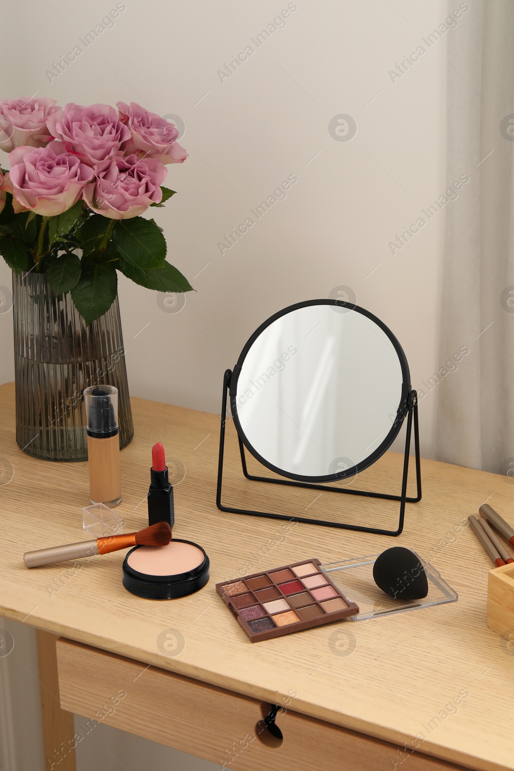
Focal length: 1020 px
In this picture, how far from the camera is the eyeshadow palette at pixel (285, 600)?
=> From where the picture was taken, the eyeshadow palette at pixel (285, 600) is about 82.6 centimetres away.
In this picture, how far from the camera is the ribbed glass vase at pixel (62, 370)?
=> From where the picture was taken, the ribbed glass vase at pixel (62, 370) is about 103.4 centimetres away.
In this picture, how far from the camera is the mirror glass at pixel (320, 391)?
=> From where the picture was taken, the mirror glass at pixel (320, 391) is about 99.1 centimetres away.
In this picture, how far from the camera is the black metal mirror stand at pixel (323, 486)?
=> From where the picture was taken, the black metal mirror stand at pixel (323, 486) is about 101.8 centimetres away.
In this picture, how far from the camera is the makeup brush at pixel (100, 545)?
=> From where the picture was taken, the makeup brush at pixel (100, 545) is about 86.8 centimetres away.
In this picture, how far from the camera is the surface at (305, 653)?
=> From where the picture was taken, the surface at (305, 653) is about 77.6 centimetres away.
